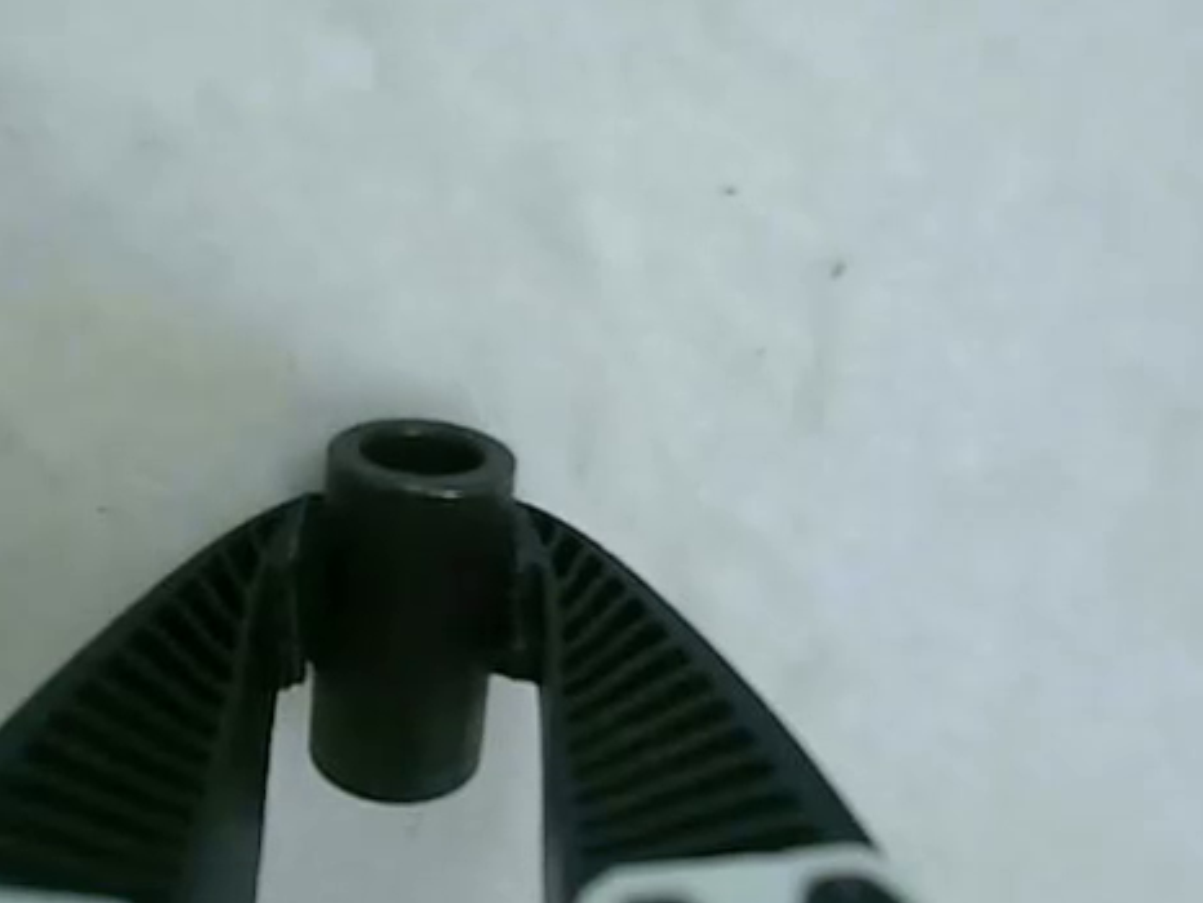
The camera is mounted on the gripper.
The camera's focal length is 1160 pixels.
**Question:** Teleop here, how wide is the matte black tubular sleeve so I can set the jaws? A rough figure will do.
**Answer:** roughly 2 centimetres

**Question:** Whats the length of the matte black tubular sleeve
A rough figure will do.
**Answer:** I'd put the matte black tubular sleeve at 4 centimetres.

